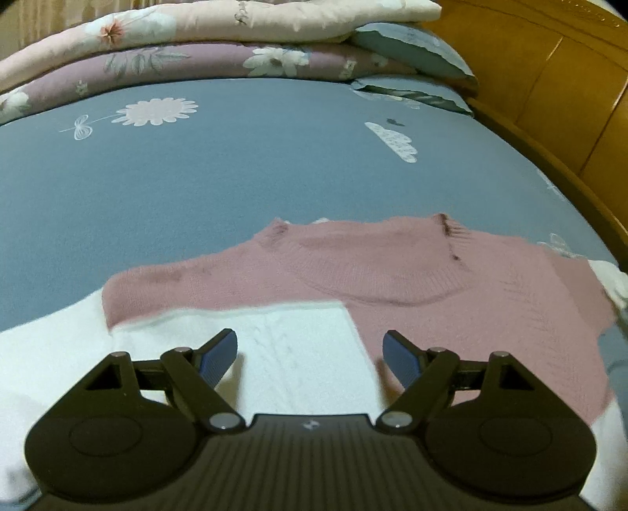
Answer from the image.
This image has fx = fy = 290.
Which is closer: the point at (505, 155), the point at (347, 454)? point at (347, 454)
From this vantage point, how far off is the point at (92, 363)? (in inches) Leave out the unit. 5.3
How far is the point at (70, 368) away from the point at (494, 359)? (in inches) Leave out the unit. 8.7
How far from the camera would you say the point at (115, 259) is? (in inches) Leave out the unit. 7.6
Do you think the point at (494, 359) or the point at (70, 368) is closer to the camera? point at (494, 359)
What depth would a depth sensor at the camera report for the point at (274, 308)? (in inches) Leave out the unit. 7.5
